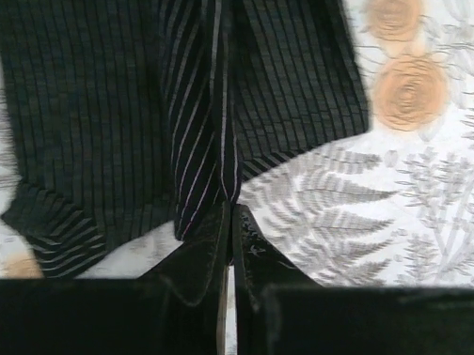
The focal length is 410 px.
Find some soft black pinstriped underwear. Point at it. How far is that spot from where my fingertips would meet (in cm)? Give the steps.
Where the fingertips would meet: pixel (231, 214), depth ≈ 14.9 cm
Soft black pinstriped underwear: pixel (181, 75), depth ≈ 17.5 cm
Forward = object depth - fingertip depth = 17.5 - 14.9 = 2.6 cm
Right of the fingertips ≈ -2.2 cm
Down from the fingertips ≈ -5.7 cm
Total distance = √(forward² + right² + down²) = √(2.6² + (-2.2)² + (-5.7)²) = 6.6 cm
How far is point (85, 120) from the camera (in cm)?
21.0
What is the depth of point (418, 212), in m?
0.231
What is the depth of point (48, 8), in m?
0.194
